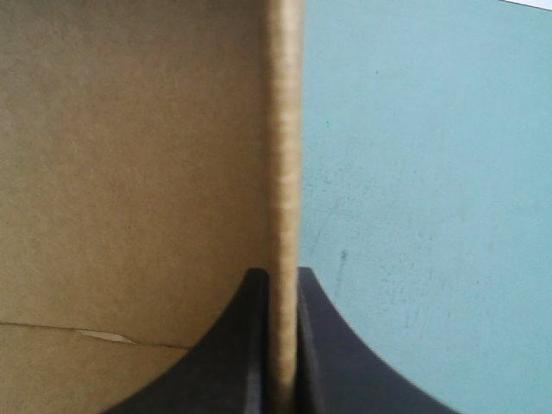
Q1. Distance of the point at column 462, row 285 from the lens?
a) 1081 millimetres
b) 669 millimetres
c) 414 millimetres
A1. c) 414 millimetres

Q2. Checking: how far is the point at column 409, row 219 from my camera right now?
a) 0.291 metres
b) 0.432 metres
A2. b) 0.432 metres

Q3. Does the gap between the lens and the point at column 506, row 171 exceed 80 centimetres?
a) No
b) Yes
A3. a) No

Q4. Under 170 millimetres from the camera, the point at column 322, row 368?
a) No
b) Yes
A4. b) Yes

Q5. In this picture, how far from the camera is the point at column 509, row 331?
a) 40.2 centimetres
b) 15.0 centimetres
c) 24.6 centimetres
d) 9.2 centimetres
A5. a) 40.2 centimetres

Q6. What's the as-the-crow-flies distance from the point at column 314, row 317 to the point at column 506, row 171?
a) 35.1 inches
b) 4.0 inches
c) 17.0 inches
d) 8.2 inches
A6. c) 17.0 inches

